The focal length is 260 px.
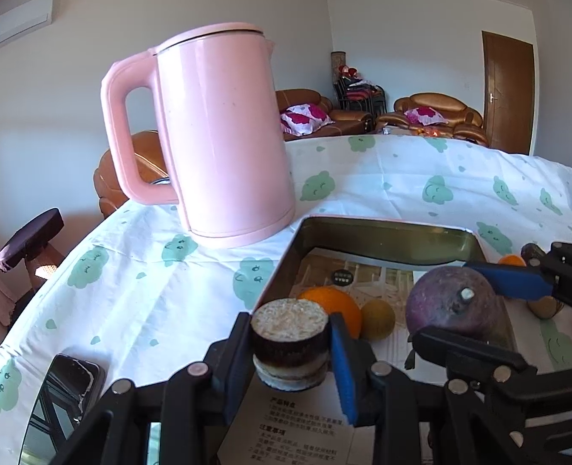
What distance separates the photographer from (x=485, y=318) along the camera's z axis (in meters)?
0.085

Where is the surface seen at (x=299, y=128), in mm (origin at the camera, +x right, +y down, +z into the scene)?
(129, -1037, 2444)

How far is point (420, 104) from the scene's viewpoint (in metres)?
3.078

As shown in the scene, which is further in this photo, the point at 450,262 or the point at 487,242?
the point at 487,242

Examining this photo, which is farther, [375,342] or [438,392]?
[375,342]

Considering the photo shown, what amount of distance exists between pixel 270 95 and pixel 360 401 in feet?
0.879

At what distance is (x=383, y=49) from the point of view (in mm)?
3260

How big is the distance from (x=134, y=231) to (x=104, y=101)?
17.4 cm

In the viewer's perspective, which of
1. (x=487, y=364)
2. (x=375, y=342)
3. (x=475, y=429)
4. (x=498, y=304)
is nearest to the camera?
(x=475, y=429)

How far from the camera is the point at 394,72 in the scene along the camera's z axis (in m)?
3.377

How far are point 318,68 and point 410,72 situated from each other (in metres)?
1.483

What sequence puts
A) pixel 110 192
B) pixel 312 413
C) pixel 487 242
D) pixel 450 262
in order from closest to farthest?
pixel 312 413 < pixel 450 262 < pixel 487 242 < pixel 110 192

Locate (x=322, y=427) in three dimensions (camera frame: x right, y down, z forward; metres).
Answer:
(0.020, 0.105, 0.111)

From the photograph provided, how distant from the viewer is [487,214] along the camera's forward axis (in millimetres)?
272

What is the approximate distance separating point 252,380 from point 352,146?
347 mm

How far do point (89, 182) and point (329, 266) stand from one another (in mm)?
2244

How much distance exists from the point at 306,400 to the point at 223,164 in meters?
0.212

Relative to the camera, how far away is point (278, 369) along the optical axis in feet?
0.324

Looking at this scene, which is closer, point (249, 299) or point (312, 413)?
point (312, 413)

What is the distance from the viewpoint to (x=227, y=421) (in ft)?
0.203

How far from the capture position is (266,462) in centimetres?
9.5

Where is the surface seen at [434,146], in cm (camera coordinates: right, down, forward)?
(24.1, -14.6, 35.9)

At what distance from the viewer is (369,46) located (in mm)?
3370
